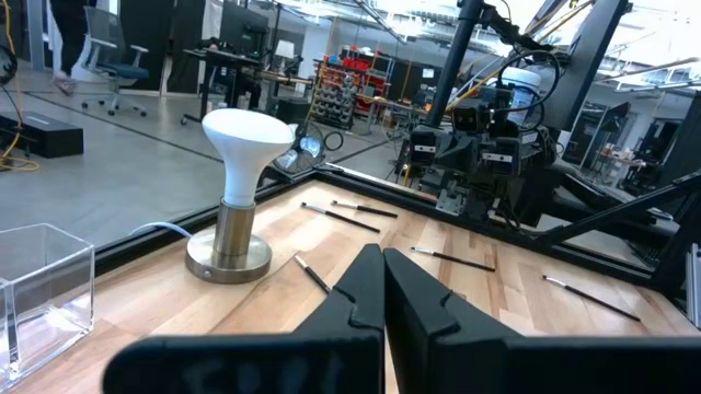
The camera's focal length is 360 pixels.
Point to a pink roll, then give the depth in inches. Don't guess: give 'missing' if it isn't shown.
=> missing
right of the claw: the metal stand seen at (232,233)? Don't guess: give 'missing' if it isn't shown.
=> No.
